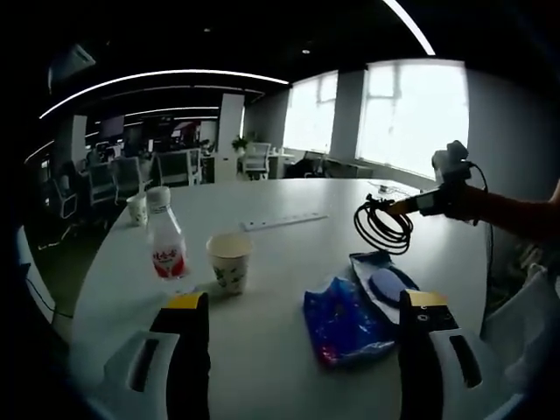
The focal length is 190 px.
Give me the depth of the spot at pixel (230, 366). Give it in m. 0.152 m
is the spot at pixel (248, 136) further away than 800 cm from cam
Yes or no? no
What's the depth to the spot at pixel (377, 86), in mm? 2200 mm
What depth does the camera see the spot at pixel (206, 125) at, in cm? 480.9 cm
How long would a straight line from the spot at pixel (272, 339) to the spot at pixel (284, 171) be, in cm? 308.5 cm
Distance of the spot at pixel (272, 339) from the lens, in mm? 200 mm
